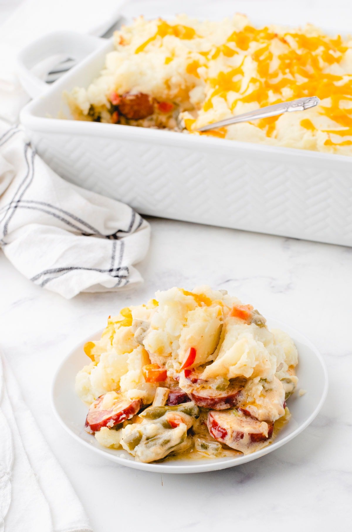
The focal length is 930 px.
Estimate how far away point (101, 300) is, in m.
0.751
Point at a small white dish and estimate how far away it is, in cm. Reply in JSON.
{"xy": [296, 406], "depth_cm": 57.6}
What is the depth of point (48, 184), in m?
0.812
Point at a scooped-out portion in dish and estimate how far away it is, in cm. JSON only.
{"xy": [187, 377], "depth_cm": 55.2}
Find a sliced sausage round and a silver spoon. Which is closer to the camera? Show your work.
Sliced sausage round: at (238, 429), depth ~ 53.3 cm
Silver spoon: at (266, 112), depth ~ 75.8 cm
Depths: 53.3 < 75.8
Answer: sliced sausage round
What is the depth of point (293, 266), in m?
0.772
